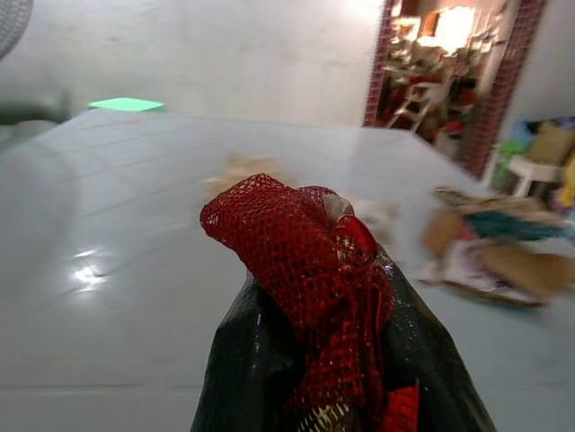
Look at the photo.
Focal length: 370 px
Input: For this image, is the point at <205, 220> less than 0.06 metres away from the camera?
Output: no
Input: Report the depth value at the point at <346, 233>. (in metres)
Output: roughly 0.073 metres
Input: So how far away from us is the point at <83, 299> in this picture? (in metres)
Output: roughly 0.271 metres
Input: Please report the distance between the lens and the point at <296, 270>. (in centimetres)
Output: roughly 6.3 centimetres
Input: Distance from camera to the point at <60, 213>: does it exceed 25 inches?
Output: no
